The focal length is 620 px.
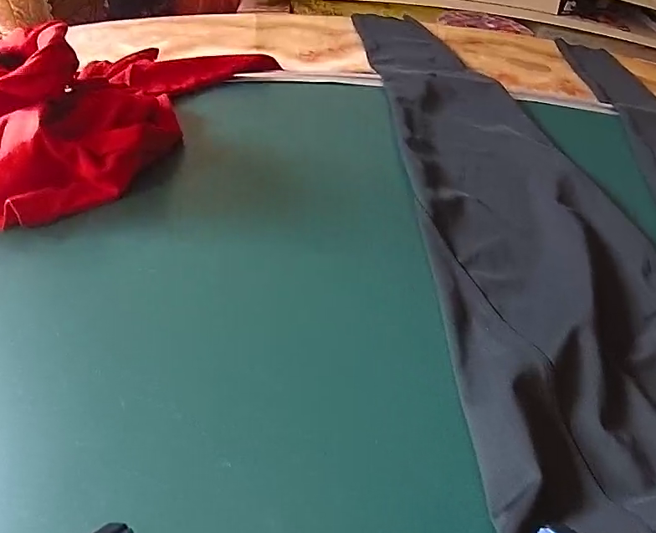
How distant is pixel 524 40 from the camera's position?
771 millimetres

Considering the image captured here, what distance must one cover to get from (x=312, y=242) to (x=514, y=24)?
55.11 inches

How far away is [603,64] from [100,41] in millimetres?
633

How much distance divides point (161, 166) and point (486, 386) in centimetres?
27.6

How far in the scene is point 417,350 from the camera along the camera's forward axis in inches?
11.80

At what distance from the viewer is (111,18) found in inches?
73.53

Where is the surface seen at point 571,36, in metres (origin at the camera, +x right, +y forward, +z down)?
(0.807, 1.894, -0.809)

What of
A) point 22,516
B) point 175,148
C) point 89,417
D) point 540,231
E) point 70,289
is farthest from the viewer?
point 175,148

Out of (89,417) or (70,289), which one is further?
(70,289)

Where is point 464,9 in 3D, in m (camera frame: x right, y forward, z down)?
(0.429, 1.857, -0.845)

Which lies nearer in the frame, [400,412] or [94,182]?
[400,412]

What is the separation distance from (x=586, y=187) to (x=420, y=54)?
11.91 inches

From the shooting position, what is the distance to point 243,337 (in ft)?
0.99

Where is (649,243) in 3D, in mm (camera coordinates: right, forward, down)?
(208, 367, -22)

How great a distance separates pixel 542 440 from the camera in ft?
0.79

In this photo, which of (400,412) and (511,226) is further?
(511,226)

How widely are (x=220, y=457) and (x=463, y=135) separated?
0.33m

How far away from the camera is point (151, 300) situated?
31.9cm

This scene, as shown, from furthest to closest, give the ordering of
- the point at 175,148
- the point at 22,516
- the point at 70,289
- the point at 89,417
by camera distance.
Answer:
the point at 175,148 > the point at 70,289 > the point at 89,417 > the point at 22,516

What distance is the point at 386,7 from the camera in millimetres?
1896

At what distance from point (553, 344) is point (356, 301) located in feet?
0.34

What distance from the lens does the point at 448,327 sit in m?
0.31

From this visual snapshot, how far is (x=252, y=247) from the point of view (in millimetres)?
357
